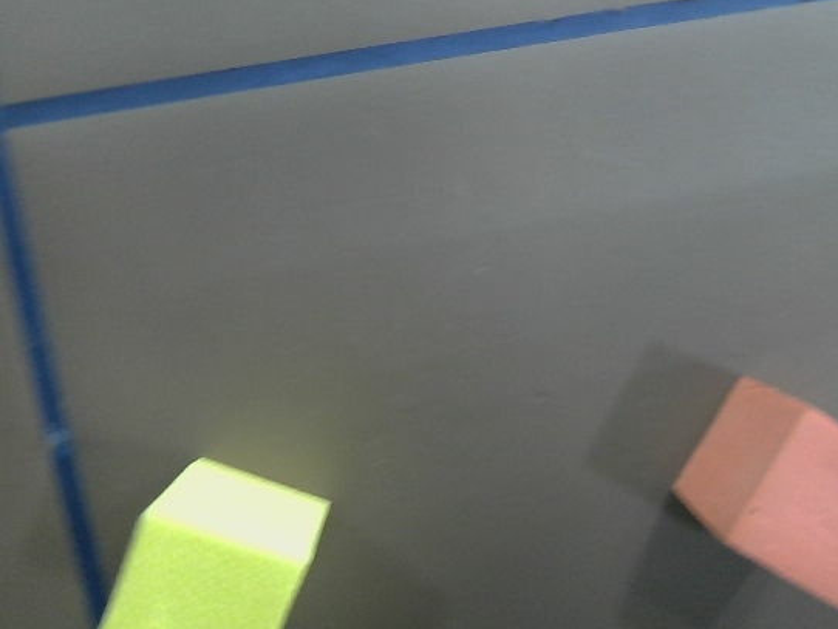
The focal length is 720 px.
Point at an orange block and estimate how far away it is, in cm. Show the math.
Location: (789, 487)
Edge pixels: (751, 558), (836, 422)
Size in pixels = √((836 - 751)² + (558 - 422)²) = 160 px
Actual size ≈ 6.3 cm
Distance from the camera = focal length × actual size / size in pixels = 720 × 6.3 / 160 = 28.4 cm
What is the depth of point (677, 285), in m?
0.33
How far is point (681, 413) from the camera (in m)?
0.33
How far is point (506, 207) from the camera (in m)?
0.32
